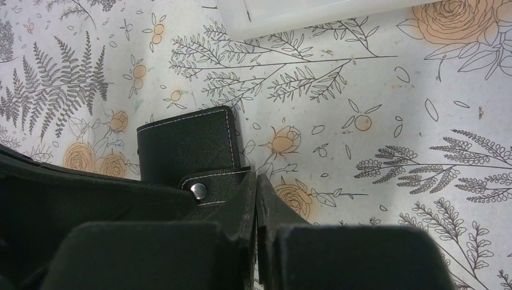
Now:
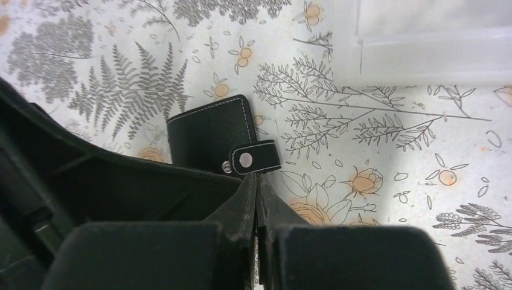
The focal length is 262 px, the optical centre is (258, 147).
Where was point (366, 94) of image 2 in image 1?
[276, 50]
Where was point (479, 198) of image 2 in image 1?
[395, 139]
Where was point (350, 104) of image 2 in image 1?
[261, 63]
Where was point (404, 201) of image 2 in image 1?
[324, 155]
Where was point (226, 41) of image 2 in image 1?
[139, 21]
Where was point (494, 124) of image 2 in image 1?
[401, 59]
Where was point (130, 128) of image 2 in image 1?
[56, 126]
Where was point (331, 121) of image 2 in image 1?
[244, 83]
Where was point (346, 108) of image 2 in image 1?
[258, 68]
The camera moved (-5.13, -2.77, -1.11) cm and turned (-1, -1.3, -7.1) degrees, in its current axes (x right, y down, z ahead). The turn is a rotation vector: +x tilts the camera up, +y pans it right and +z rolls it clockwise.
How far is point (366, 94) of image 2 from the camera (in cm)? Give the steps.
Match in image 1: (276, 50)
Lens distortion: small
Corrected for the turn = (276, 50) rotated by (1, 1.3, 7.1) degrees = (294, 48)
Parallax in x = 294 - 366 = -72 px
Pixels from centre = 294 - 258 = 36 px
Depth = (focal length * move right - pixels from centre * move ahead) / parallax = (262 * (-5.13) - 36 * (-1.11)) / (-72) = (-1344.06 - (-39.96)) / (-72) = -1304.1 / (-72) = 18.1 cm
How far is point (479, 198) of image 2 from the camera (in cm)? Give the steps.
Match in image 1: (395, 139)
Lens distortion: small
Corrected for the turn = (395, 139) rotated by (1, 1.3, 7.1) degrees = (403, 152)
Parallax in x = 403 - 479 = -76 px
Pixels from centre = 403 - 258 = 145 px
Depth = (focal length * move right - pixels from centre * move ahead) / parallax = (262 * (-5.13) - 145 * (-1.11)) / (-76) = (-1344.06 - (-160.95)) / (-76) = -1183.11 / (-76) = 15.6 cm
